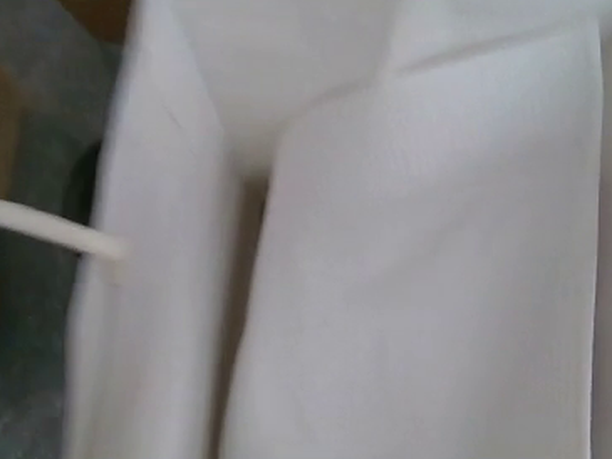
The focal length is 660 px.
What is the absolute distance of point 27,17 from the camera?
43.4cm

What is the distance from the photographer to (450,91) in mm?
174

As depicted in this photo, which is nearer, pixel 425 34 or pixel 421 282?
pixel 425 34

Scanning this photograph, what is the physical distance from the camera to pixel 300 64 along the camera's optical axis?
0.172 metres

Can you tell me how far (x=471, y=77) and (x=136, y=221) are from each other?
0.091 meters

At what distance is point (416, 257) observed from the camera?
0.187 m

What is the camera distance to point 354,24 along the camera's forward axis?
159mm

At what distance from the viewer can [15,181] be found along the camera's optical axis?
1.347 ft

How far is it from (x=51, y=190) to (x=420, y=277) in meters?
0.297

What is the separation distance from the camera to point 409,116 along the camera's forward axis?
0.179m

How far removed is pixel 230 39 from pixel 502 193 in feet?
0.265

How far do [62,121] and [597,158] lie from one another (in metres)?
0.346

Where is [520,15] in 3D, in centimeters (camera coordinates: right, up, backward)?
(4.9, 4.9, -15.5)

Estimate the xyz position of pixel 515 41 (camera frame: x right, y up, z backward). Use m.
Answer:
(0.050, 0.045, -0.163)

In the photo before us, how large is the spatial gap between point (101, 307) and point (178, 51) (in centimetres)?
6.2

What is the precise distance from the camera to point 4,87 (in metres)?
0.357

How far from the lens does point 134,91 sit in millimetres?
138

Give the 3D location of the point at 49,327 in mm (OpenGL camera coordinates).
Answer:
(-157, -60, -392)

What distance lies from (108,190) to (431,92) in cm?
8.8
